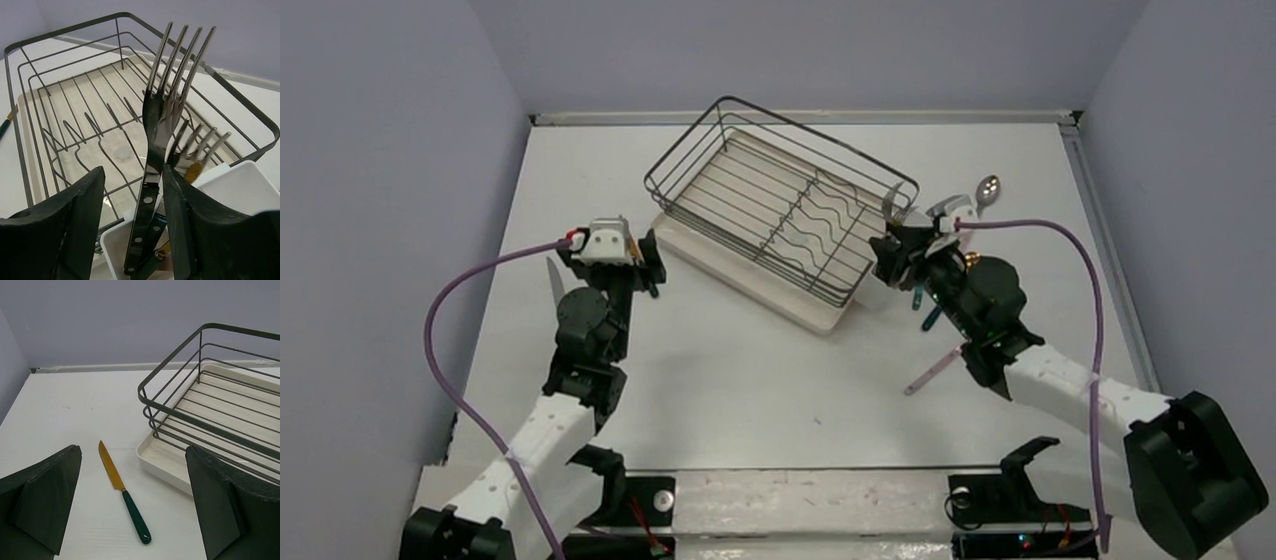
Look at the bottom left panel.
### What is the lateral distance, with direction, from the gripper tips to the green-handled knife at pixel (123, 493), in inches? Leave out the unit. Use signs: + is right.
-0.8

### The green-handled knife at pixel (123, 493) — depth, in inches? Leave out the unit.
13.4

